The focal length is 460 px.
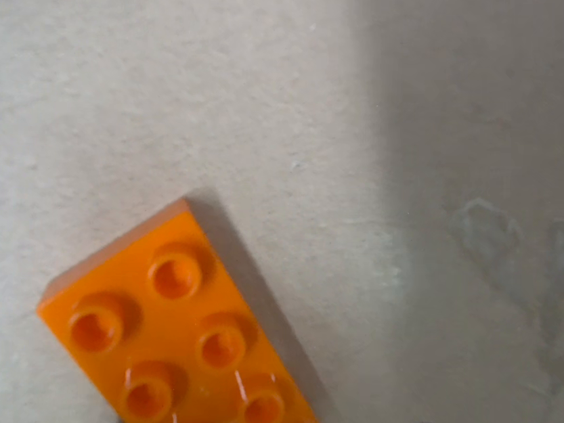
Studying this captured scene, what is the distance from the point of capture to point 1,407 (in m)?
0.093

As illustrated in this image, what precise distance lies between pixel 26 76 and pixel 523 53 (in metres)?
0.104

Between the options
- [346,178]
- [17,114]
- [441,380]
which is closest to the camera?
[17,114]

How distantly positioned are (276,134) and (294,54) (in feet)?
0.050

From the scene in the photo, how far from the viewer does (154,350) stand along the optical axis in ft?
0.288

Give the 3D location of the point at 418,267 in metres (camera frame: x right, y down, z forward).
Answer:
(0.033, 0.012, 0.112)

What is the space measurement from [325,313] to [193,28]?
6.5 centimetres

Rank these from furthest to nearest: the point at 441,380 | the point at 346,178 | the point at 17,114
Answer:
the point at 441,380 > the point at 346,178 > the point at 17,114

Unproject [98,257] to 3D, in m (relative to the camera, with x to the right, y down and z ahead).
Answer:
(-0.035, 0.008, 0.086)

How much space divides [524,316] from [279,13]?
97 millimetres

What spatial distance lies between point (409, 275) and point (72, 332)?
0.075 meters

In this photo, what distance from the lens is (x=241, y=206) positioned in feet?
0.316

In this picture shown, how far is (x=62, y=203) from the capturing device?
8.6 centimetres

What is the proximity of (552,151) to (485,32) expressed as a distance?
34mm

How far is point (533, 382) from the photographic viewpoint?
13.2 cm

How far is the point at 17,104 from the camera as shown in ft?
0.262

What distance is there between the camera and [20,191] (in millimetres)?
84

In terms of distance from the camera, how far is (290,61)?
0.091 meters

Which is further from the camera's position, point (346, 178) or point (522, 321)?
point (522, 321)

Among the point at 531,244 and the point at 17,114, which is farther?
the point at 531,244

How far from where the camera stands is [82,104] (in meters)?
0.083

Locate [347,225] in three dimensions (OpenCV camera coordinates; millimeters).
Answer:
(15, 3, 104)

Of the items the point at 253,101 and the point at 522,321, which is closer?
the point at 253,101
